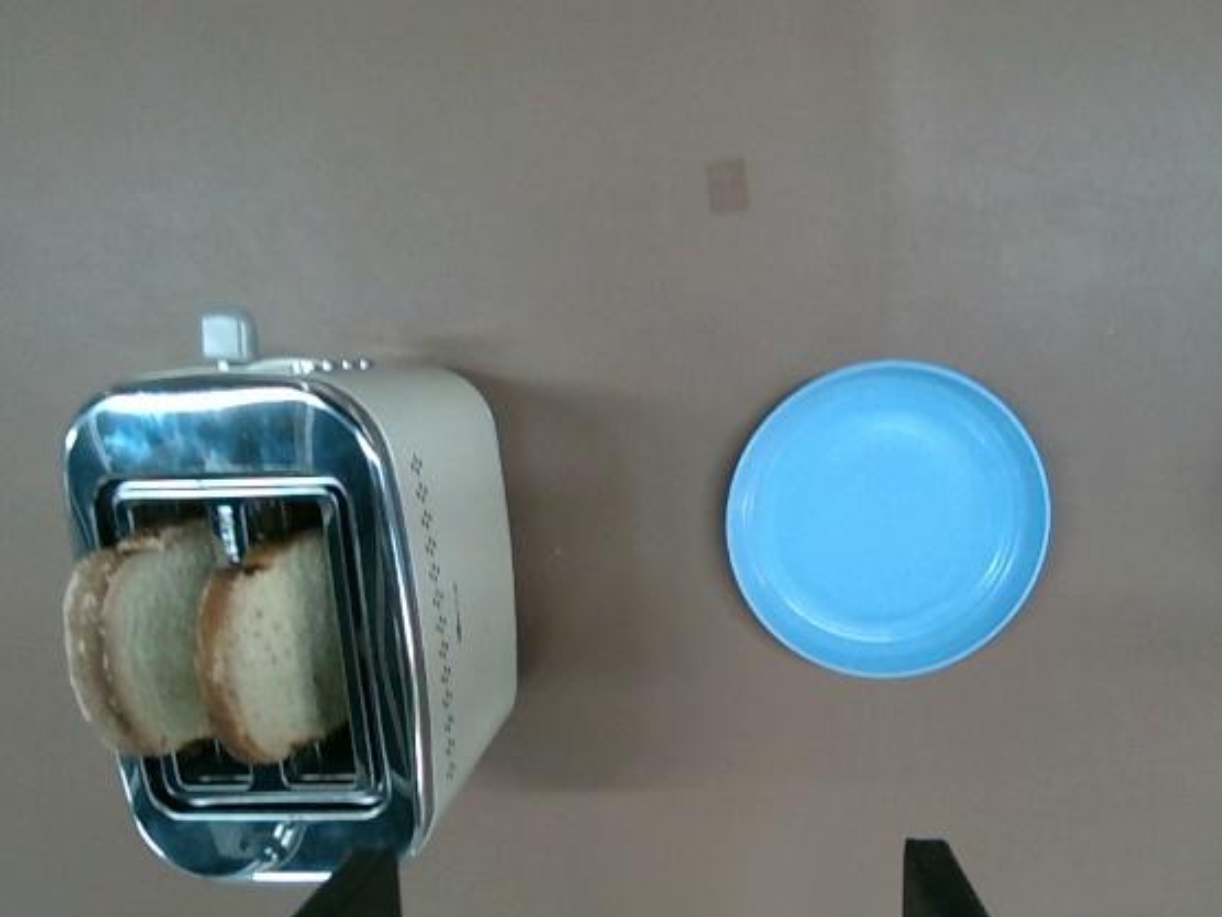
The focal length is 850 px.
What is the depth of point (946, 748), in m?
0.584
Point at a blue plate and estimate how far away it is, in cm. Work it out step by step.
Pixel: (891, 493)
Edges: (726, 518), (1049, 518)
Size in pixels = 1049 - 726 = 323 px
Real size ≈ 20.0 cm
Depth = focal length · real size / size in pixels = 850 · 20.0 / 323 = 52.6 cm
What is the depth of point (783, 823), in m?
0.601
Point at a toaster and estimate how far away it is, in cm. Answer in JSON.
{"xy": [260, 449], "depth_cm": 36.7}
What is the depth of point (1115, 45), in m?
0.485
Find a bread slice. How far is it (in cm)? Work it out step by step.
Pixel: (267, 627)
Edges: (253, 547), (283, 759)
Size in pixels = √((283 - 253)² + (759 - 547)²) = 214 px
Real size ≈ 9.6 cm
Depth = focal length · real size / size in pixels = 850 · 9.6 / 214 = 38.1 cm
